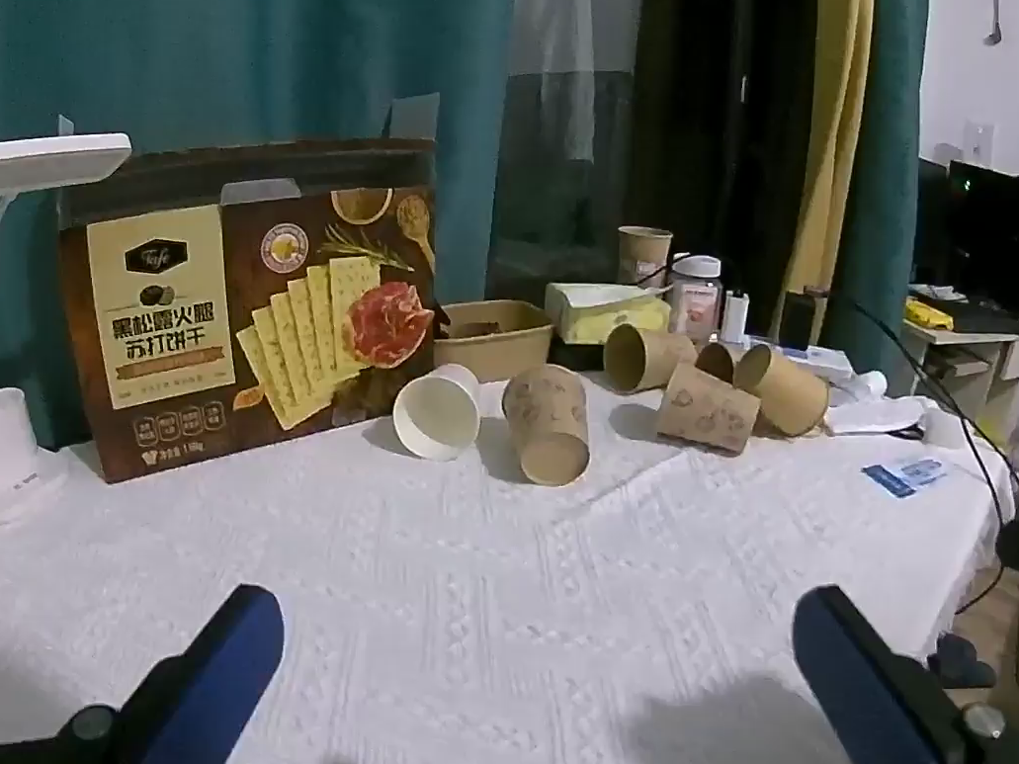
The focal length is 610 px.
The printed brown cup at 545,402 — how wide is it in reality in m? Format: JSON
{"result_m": 0.058}
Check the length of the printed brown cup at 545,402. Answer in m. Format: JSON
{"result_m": 0.099}
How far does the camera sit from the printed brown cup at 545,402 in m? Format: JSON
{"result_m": 0.481}
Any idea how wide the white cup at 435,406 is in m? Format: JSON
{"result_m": 0.074}
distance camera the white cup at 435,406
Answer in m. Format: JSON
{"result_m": 0.501}
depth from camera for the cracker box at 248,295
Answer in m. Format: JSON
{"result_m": 0.445}
